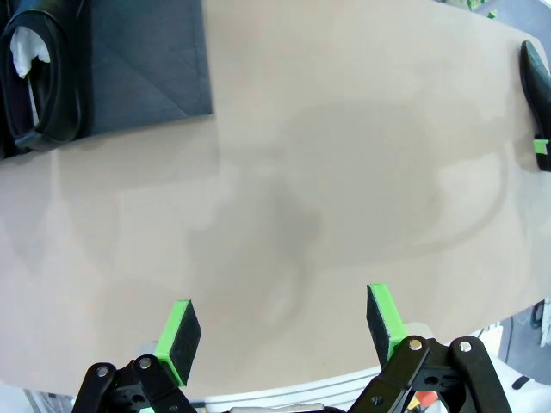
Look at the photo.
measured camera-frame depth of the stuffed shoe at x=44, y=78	9.1 in
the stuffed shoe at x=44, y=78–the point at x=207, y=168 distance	8.8 in
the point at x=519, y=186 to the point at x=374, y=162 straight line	12.8 in
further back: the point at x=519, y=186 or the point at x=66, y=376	the point at x=519, y=186
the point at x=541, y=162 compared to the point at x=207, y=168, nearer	the point at x=207, y=168
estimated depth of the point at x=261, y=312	15.9 in
